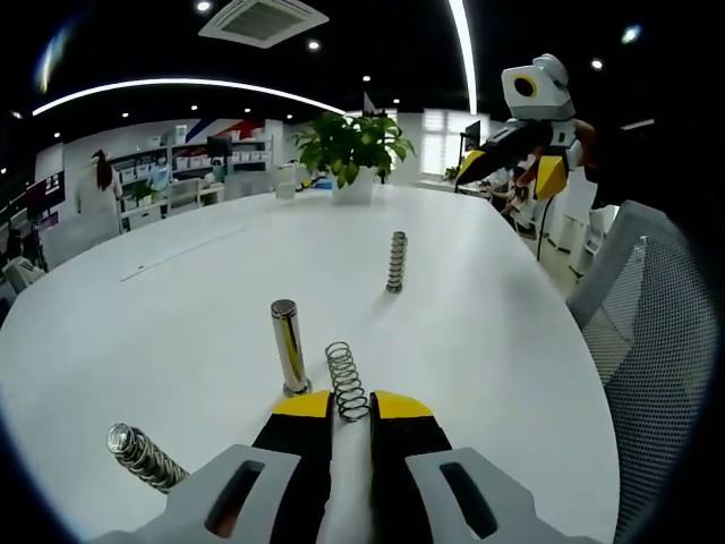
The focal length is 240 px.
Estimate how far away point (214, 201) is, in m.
2.634
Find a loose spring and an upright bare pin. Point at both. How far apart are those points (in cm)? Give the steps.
Loose spring: at (346, 383), depth ≈ 13.1 cm
Upright bare pin: at (288, 347), depth ≈ 10.4 cm
Offset in the image plane ≈ 3.8 cm
Depth offset = 13.1 − 10.4 = 2.7 cm
Straight-line distance = √(offset in the image plane² + depth offset²) = √(3.8² + 2.7²) = 4.7 cm
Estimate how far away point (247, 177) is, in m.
2.945
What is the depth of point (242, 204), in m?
0.842
